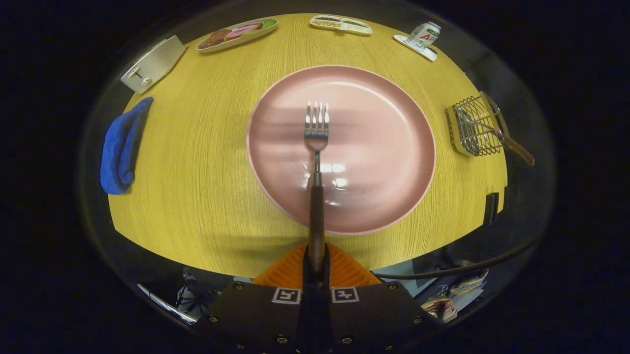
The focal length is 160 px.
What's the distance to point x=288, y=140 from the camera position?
Around 15.3 centimeters.
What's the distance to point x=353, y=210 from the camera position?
Around 15.6 centimeters.
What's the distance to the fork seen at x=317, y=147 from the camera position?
Around 15.6 centimeters.
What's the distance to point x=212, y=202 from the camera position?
Around 14.6 centimeters.
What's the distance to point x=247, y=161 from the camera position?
Around 15.4 centimeters.
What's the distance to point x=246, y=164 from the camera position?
Around 15.4 centimeters.
